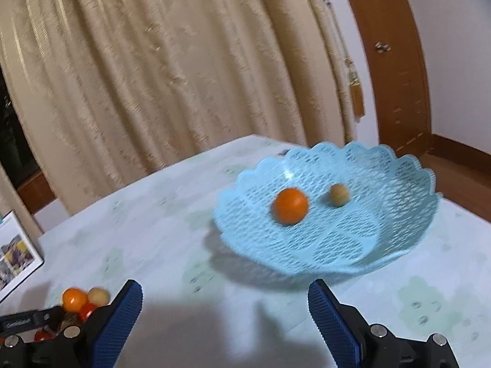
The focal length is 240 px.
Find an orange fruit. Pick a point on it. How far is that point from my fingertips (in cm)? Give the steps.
Where the fingertips would meet: at (225, 285), depth ≈ 12.9 cm
Orange fruit: at (291, 206), depth ≈ 24.0 cm
Ahead = object depth − fingertip depth = 24.0 − 12.9 = 11.1 cm
Right of the fingertips ≈ 6.9 cm
Down from the fingertips ≈ -5.1 cm
Distance = √(ahead² + right² + down²) = √(11.1² + 6.9² + (-5.1)²) = 14.0 cm
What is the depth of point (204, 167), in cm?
50.5
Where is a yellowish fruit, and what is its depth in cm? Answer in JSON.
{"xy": [97, 296], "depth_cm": 23.9}
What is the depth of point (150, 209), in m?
0.42
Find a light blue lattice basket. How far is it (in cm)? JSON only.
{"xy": [389, 212], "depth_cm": 20.0}
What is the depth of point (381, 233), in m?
0.19
